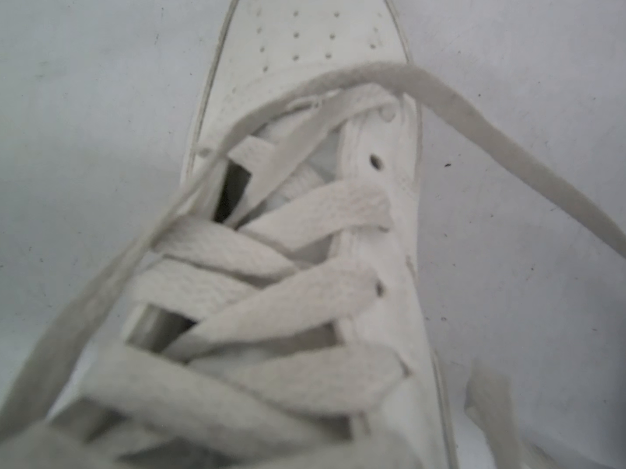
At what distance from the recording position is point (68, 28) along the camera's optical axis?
0.616 feet

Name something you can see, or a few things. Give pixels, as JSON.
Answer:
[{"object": "shoe", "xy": [384, 254]}]

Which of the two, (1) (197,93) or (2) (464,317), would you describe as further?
(1) (197,93)

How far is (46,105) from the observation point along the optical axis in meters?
0.183

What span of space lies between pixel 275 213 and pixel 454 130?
0.348ft

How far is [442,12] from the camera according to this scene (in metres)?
0.147

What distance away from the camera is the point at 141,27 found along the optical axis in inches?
7.01

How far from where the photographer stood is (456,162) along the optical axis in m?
0.135

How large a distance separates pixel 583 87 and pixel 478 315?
4.26 inches

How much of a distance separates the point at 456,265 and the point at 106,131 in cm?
19.8

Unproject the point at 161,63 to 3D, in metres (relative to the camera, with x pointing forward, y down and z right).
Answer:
(0.172, -0.090, -0.085)

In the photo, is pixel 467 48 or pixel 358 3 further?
pixel 467 48

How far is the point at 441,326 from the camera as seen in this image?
12.7 cm

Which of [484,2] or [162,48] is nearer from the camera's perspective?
[484,2]

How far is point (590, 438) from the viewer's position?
0.108 metres

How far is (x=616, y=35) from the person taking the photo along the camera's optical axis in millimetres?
131

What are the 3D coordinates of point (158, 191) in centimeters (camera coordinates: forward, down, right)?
(16.1, -2.1, -8.2)

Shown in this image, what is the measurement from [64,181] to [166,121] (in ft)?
0.220
